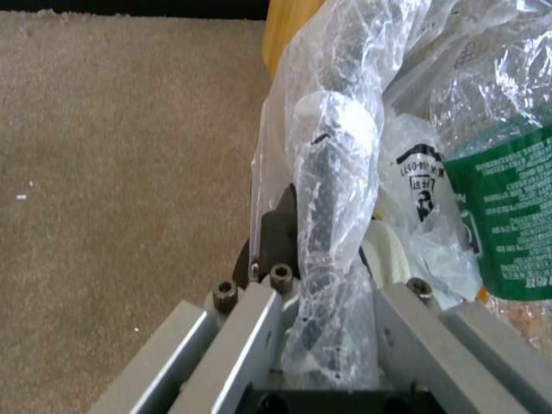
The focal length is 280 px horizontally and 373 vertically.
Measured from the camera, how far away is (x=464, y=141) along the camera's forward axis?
0.159 metres

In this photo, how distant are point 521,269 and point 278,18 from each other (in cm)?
62.2

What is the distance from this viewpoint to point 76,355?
0.366 metres

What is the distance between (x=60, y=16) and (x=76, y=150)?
0.306m

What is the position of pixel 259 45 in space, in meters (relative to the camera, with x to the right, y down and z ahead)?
(-0.042, -0.336, 0.771)

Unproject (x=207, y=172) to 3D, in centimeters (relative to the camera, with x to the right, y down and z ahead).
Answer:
(-13.1, -5.3, 54.4)

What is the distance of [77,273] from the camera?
41.0 centimetres

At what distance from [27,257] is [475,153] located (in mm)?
538

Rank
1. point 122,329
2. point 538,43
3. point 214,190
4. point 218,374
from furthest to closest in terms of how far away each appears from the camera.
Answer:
point 214,190
point 122,329
point 538,43
point 218,374

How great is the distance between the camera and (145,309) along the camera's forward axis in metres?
0.412

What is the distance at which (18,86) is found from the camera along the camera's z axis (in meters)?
0.526

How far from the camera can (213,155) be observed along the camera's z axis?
0.565 metres

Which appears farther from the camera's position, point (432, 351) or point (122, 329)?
point (122, 329)

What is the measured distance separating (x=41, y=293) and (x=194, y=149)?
0.297 metres

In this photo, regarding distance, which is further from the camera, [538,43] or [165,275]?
[165,275]

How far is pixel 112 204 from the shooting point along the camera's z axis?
471 millimetres

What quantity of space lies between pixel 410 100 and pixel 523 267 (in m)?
0.090

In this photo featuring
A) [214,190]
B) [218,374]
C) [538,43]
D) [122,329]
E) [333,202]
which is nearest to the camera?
[218,374]

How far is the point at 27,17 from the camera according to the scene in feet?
1.983

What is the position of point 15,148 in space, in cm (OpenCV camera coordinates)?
(-44.0, -7.7, 47.2)

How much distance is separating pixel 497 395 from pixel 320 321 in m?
0.046

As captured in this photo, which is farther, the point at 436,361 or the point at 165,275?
the point at 165,275

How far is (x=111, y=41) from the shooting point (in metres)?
0.639
